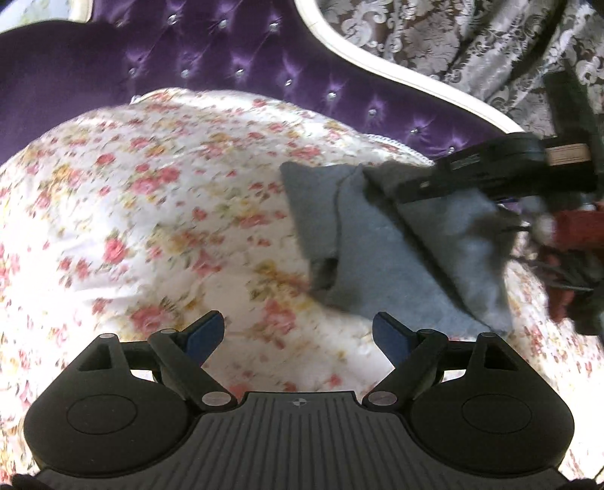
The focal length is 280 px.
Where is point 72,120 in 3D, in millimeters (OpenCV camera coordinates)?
(-316, -183, 265)

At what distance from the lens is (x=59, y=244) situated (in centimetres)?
16.3

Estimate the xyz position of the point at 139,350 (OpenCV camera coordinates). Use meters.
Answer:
(-0.055, 0.034, 0.082)

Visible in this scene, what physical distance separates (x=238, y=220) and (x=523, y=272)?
0.444 m

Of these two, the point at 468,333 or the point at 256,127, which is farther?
the point at 256,127

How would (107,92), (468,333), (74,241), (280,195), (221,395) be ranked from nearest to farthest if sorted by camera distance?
(221,395) → (74,241) → (468,333) → (280,195) → (107,92)

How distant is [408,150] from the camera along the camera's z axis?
50.8cm

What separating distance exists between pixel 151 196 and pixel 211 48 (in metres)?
0.376

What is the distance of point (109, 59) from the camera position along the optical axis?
303 mm

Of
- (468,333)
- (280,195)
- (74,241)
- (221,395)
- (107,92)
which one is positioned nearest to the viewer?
(221,395)

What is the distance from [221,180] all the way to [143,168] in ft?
0.271

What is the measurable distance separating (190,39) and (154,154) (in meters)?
0.309

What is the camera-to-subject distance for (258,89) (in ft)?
1.555

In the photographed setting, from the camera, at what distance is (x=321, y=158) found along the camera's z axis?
1.191 ft

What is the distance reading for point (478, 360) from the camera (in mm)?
69

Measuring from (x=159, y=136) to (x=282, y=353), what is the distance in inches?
11.16

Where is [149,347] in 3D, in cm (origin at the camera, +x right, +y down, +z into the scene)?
(-5.2, 3.4, 8.4)

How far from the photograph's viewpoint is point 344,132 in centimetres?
43.0

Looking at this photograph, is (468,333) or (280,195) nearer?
(468,333)

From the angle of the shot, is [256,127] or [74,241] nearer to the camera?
[74,241]

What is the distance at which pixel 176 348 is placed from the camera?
0.083 m

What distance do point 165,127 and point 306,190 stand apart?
0.206m

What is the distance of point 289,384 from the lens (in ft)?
0.494
